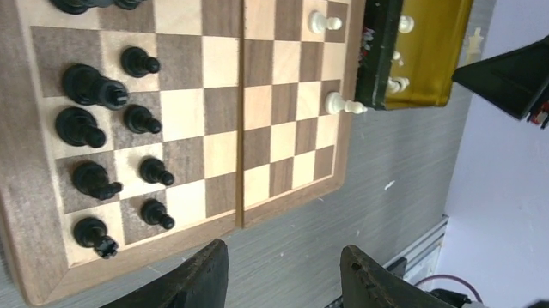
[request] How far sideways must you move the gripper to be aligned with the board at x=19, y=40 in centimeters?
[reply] left 11.5 cm
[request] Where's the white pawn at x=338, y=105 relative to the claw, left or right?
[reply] right
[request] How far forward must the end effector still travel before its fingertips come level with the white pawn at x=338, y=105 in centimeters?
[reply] 19.3 cm
